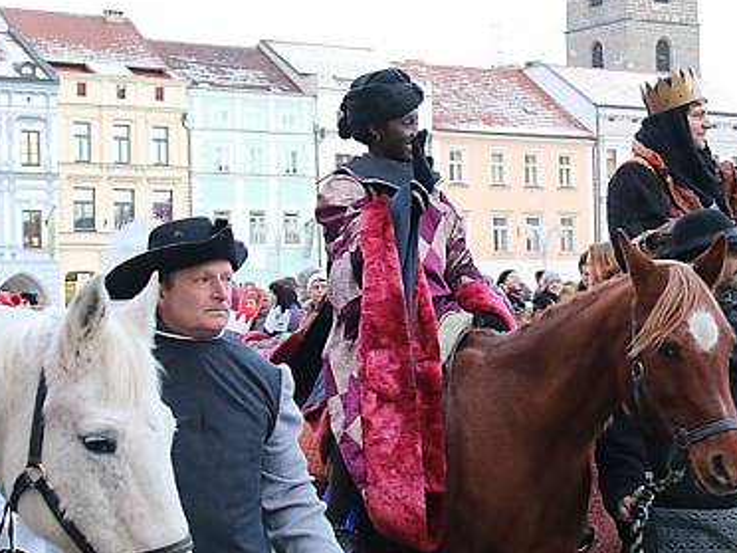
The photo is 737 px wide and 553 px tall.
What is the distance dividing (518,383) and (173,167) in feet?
165

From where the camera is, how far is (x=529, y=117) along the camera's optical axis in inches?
2477

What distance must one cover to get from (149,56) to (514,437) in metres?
51.9

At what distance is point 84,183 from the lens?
2092 inches

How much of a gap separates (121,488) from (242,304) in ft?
48.7

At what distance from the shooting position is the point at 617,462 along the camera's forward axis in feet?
18.4

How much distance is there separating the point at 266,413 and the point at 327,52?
186ft

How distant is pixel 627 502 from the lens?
17.6 feet

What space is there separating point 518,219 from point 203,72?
14.7 metres

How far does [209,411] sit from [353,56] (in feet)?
189

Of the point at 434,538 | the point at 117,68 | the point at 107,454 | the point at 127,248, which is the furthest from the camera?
the point at 117,68

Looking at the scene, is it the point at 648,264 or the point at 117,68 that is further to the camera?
the point at 117,68

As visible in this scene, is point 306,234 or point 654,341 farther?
point 306,234

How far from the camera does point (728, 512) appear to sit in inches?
208

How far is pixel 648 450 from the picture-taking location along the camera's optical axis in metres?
5.40

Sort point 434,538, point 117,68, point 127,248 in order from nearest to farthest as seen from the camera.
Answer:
point 127,248 < point 434,538 < point 117,68

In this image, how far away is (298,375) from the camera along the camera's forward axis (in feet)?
21.0

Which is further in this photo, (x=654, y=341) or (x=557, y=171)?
(x=557, y=171)

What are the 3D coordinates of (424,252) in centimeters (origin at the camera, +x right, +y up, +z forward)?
(23, 9, 594)

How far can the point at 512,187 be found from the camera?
2428 inches

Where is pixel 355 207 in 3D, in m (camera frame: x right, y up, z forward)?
(-0.05, 0.27, 5.79)

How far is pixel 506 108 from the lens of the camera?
62931 millimetres

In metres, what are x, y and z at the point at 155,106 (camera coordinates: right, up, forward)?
(-7.83, 6.25, 54.40)
